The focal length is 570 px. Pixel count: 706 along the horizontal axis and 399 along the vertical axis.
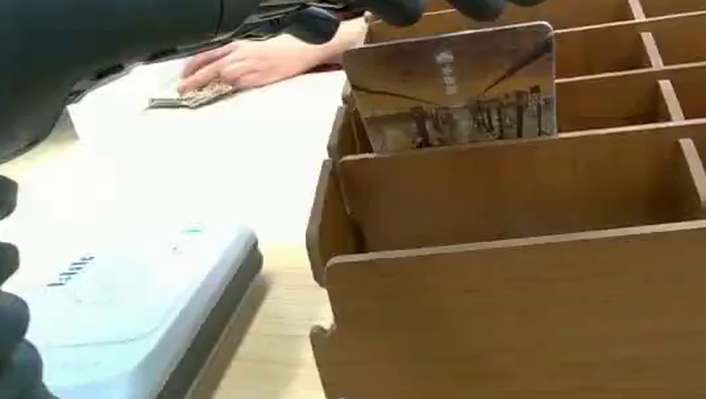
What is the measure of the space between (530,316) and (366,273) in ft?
0.12

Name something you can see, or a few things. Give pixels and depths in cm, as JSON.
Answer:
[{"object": "card", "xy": [452, 87], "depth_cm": 13.6}]

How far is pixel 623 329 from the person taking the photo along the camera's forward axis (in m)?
0.12

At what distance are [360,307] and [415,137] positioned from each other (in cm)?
4.6

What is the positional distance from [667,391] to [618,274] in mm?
36

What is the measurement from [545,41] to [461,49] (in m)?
0.02

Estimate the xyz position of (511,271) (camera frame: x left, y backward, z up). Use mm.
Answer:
(-34, -119, -15)

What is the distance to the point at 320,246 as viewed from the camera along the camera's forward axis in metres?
0.14

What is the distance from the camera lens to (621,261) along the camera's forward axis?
0.11 m

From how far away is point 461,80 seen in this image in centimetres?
13.4

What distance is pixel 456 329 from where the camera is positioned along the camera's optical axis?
0.425ft

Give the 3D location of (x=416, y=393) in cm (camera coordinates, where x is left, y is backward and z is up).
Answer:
(-1.6, -14.1, -4.7)

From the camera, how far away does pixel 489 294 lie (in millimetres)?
123

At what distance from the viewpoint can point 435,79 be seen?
135mm

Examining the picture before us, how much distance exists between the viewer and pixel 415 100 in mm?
140
